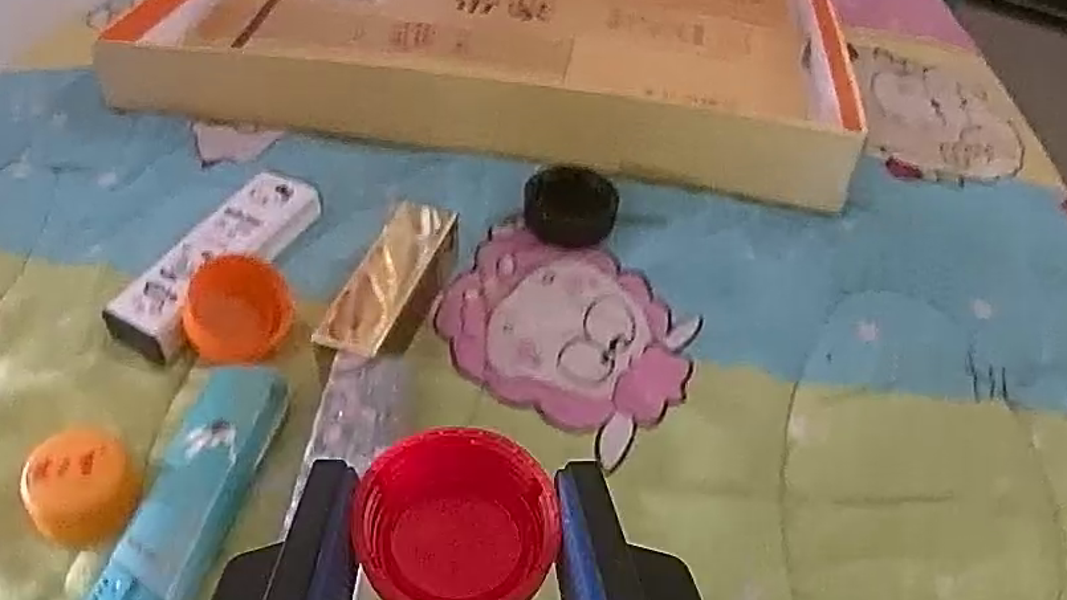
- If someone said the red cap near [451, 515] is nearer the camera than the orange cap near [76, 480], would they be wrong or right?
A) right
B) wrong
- A) right
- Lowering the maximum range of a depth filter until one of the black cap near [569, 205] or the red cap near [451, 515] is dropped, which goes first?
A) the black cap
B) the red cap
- A) the black cap
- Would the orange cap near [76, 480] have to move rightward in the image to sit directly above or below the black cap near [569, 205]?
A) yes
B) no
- A) yes
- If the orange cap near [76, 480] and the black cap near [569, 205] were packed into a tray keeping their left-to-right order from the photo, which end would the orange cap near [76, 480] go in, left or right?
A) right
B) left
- B) left
